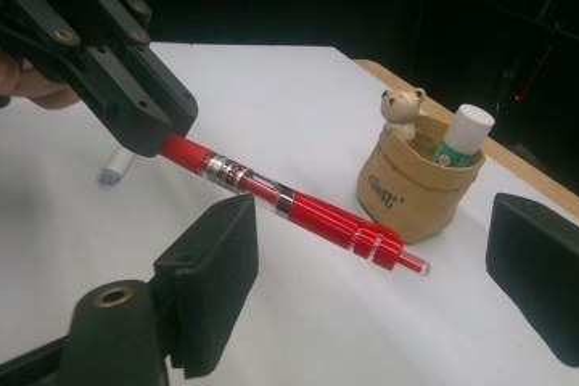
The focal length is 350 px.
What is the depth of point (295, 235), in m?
0.26
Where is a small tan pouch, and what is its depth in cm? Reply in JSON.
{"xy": [412, 188], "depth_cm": 24.7}
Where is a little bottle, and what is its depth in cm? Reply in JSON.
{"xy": [467, 132], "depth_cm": 23.5}
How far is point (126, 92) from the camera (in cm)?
13.1
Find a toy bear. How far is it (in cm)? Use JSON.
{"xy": [401, 102], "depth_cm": 24.2}
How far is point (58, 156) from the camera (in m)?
0.26
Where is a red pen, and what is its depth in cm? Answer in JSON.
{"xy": [375, 243], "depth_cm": 12.6}
